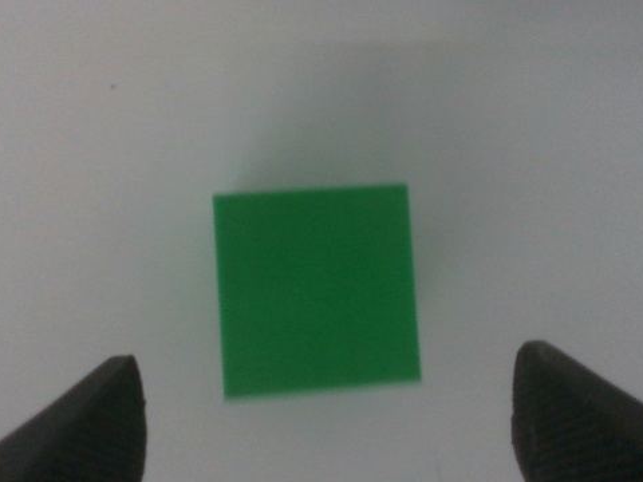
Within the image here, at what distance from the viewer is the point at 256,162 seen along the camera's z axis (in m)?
0.200

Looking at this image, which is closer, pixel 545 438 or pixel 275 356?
pixel 545 438

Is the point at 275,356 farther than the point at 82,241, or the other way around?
the point at 82,241

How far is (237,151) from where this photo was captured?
0.199m

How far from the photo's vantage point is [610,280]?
214 millimetres

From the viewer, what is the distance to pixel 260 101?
0.658 feet

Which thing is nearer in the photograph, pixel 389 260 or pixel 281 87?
pixel 389 260

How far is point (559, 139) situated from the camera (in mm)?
213

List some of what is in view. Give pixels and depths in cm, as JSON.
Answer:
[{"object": "green cube", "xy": [315, 289], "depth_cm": 15.3}]

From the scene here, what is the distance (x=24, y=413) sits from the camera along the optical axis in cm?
18.9

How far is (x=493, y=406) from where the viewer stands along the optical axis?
0.208 m

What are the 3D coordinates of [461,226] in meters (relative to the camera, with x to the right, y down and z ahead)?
(0.048, -0.005, 0.208)

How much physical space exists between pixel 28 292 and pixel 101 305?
22 millimetres

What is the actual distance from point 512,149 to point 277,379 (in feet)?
0.381

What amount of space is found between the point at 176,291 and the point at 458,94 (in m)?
0.116

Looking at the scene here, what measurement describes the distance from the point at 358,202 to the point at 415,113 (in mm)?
54

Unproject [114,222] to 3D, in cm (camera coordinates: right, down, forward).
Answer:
(-6.6, -0.6, 19.4)

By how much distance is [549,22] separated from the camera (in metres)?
0.213
